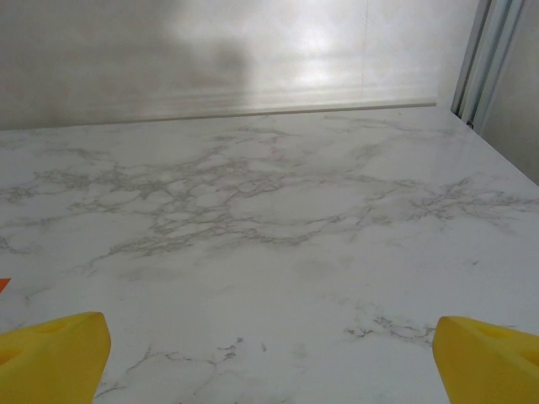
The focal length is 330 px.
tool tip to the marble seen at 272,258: 15.6 centimeters
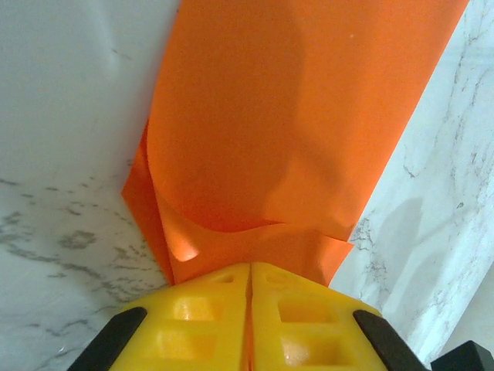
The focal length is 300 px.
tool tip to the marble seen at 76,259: 5.3 centimeters
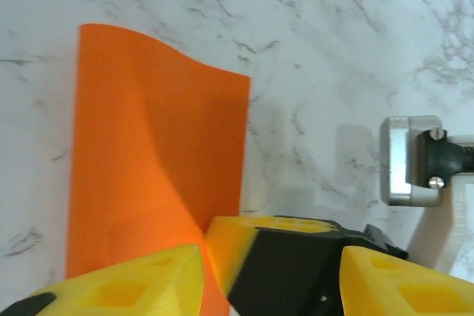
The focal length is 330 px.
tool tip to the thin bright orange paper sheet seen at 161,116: 9.8 centimeters
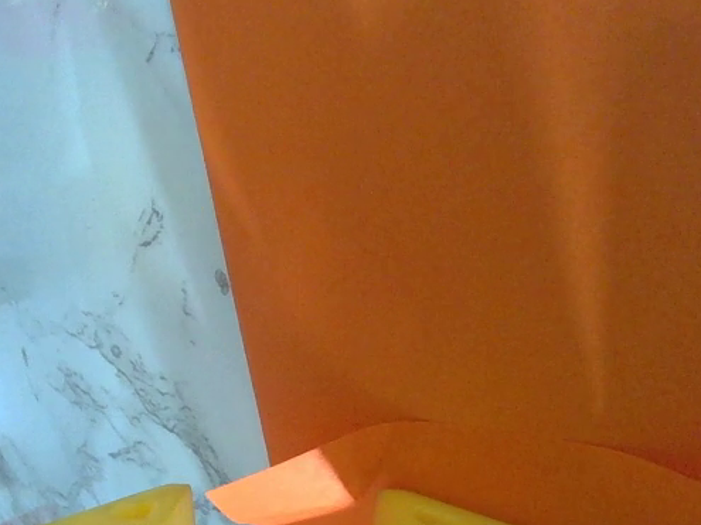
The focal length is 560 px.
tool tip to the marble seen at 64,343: 11.5 centimeters
